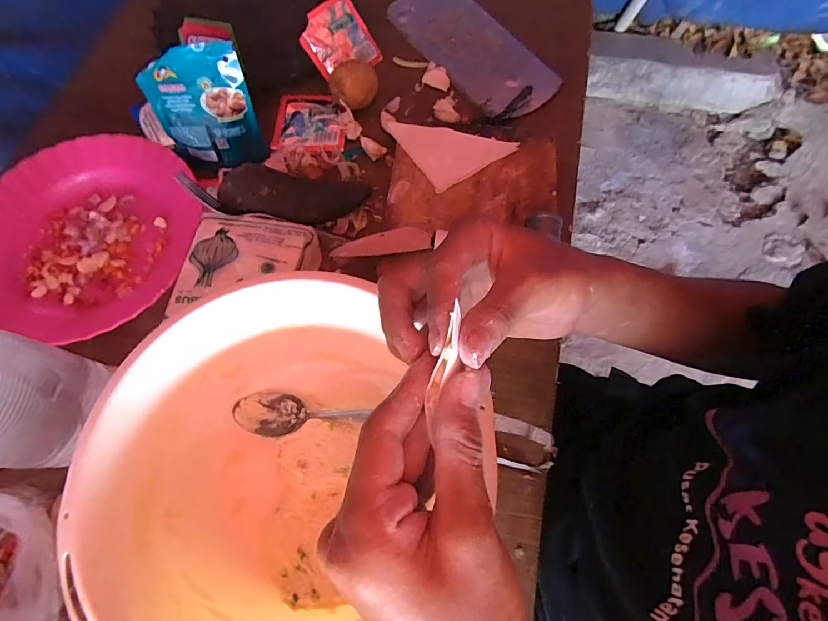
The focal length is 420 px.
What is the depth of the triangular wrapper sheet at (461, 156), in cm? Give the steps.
Endpoints: (387, 123), (518, 149)
Real size ≈ 13.8 cm
Apparent size = √((518 − 387)² + (149 − 123)²) = 134 px
Depth = focal length × real size ÷ apparent size = 420 × 13.8 ÷ 134 = 43.3 cm
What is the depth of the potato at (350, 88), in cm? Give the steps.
Endpoints: (353, 59), (353, 111)
Real size ≈ 5.6 cm
Apparent size = 111 − 59 = 52 px
Depth = focal length × real size ÷ apparent size = 420 × 5.6 ÷ 52 = 45.2 cm
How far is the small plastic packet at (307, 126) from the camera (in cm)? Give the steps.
Endpoints: (271, 141), (345, 141)
Real size ≈ 8.2 cm
Apparent size = 345 − 271 = 74 px
Depth = focal length × real size ÷ apparent size = 420 × 8.2 ÷ 74 = 46.5 cm
